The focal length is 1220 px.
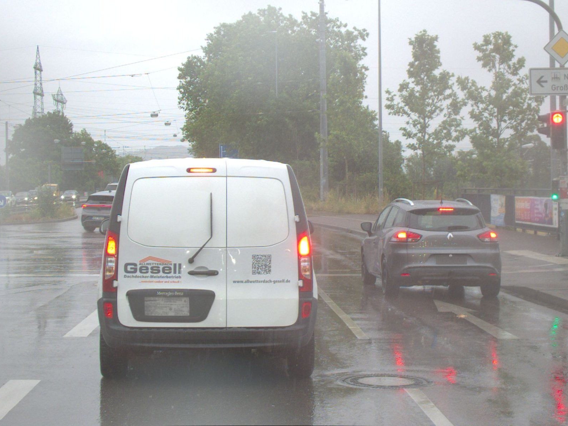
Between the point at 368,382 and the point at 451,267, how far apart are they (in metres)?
8.25

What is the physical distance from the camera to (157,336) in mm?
9293

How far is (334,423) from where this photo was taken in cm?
931

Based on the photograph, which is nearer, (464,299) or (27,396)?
(27,396)

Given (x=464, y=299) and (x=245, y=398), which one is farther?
(x=464, y=299)

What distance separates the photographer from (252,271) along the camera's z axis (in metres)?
9.42

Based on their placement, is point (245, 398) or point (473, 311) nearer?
point (245, 398)

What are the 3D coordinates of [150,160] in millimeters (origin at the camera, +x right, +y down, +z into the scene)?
(-1034, -401, 9401)

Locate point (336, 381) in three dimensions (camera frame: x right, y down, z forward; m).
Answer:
(0.41, 1.33, 9.64)

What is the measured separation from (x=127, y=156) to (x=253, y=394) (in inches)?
81.6

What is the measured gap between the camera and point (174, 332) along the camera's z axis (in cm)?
935

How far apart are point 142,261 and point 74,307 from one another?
632 mm

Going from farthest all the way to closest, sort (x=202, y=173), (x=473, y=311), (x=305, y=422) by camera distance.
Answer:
1. (x=473, y=311)
2. (x=202, y=173)
3. (x=305, y=422)

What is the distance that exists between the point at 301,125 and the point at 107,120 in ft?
232

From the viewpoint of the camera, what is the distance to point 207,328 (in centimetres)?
936

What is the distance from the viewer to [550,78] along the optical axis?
26.7m

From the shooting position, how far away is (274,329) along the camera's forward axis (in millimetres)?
9396

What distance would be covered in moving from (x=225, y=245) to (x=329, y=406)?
147cm

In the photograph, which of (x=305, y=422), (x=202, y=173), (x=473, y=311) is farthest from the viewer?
(x=473, y=311)

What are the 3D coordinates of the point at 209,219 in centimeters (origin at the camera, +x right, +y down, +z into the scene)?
(-58, 5, 937)

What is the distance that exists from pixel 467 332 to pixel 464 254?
1.10 m

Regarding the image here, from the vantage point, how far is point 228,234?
9.35 meters

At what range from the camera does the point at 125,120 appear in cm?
932
